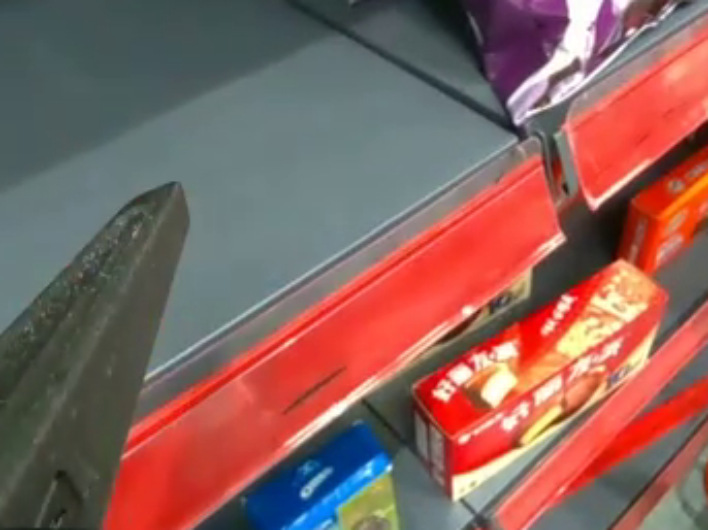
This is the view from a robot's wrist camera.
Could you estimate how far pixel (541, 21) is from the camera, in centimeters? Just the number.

26.1

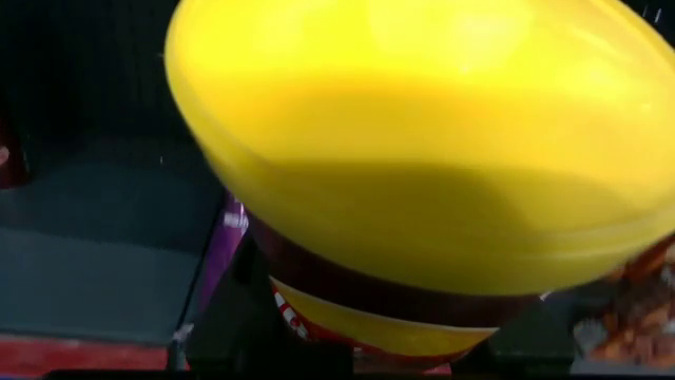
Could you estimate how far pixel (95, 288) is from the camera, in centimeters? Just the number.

39.4

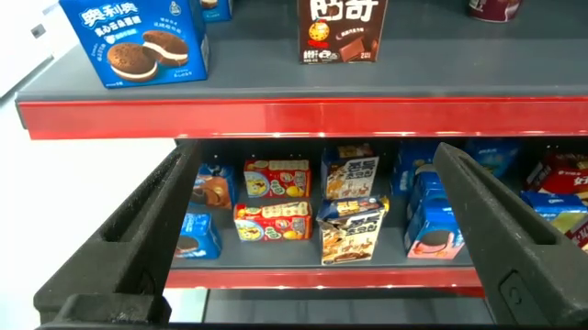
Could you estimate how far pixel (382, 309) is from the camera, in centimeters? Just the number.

95.0

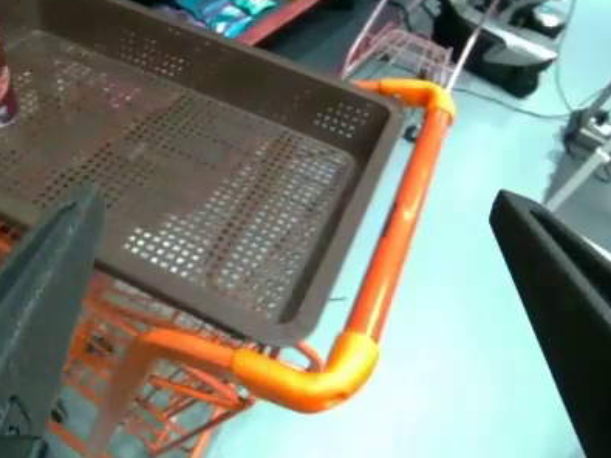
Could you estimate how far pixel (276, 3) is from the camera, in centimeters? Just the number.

133.6

